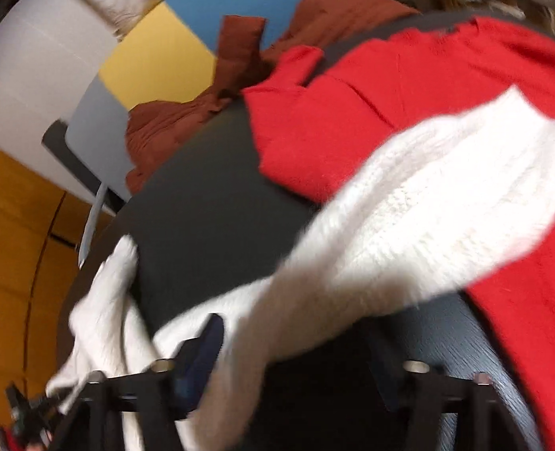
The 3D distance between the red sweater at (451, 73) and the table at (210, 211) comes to 11.3 inches.
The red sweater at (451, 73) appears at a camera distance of 6.3 inches.
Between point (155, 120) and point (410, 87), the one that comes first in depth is point (410, 87).
